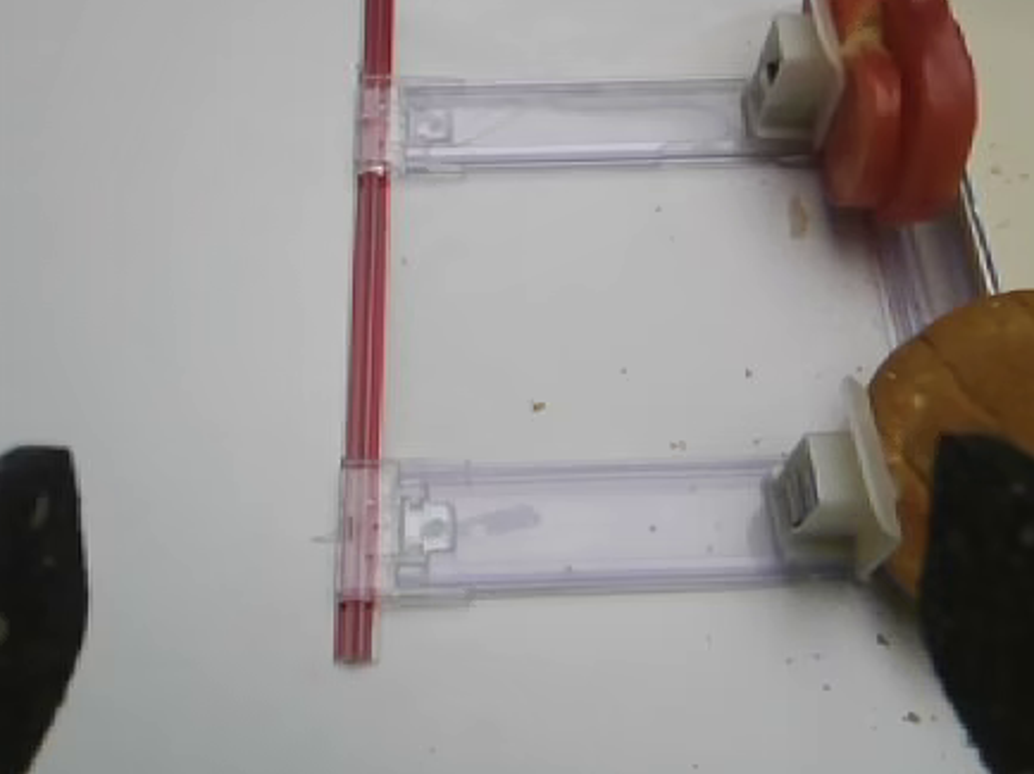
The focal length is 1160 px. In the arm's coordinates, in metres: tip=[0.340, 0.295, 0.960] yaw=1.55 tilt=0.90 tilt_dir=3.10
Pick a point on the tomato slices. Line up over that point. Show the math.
Tomato slices: at (894, 70)
Where the gripper would land: (474, 764)
Error right in the image ≈ 0.119 m
Error up in the image ≈ 0.175 m
Image right, in the arm's axes = (cos(yaw), sin(yaw)) = (cos(1.55), sin(1.55)) = (0.021, 1.000)
Image up, in the arm's axes = (-sin(yaw), cos(yaw)) = (-1.000, 0.021)
Move = error right × image right + error up × image up = 0.119 × (0.021, 1.000) + 0.175 × (-1.000, 0.021) = (-0.173, 0.123) m
Target = tip + move = (0.340, 0.295) + (-0.173, 0.123) = (0.167, 0.418) m
Length of the move = √((-0.173)² + 0.123²) = 0.212 m
Lined up before the move (within 0.02 m)? 0.212 ≥ 0.02, so no
